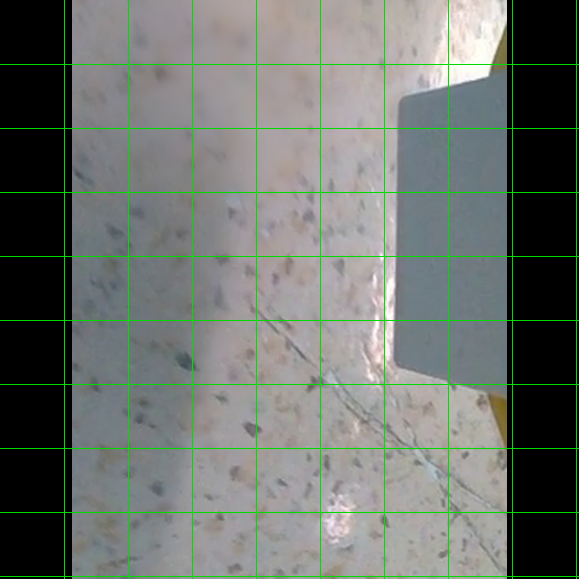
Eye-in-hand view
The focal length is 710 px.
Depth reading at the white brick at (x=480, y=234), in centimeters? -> 7.4 cm
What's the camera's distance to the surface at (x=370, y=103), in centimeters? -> 14.6 cm
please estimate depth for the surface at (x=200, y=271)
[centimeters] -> 13.4 cm
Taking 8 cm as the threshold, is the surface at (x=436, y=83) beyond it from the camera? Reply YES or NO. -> YES
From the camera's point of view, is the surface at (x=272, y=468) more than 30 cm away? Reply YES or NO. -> NO
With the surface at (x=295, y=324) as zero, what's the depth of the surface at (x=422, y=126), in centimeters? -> -6.0 cm
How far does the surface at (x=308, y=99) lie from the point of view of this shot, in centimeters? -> 14.1 cm
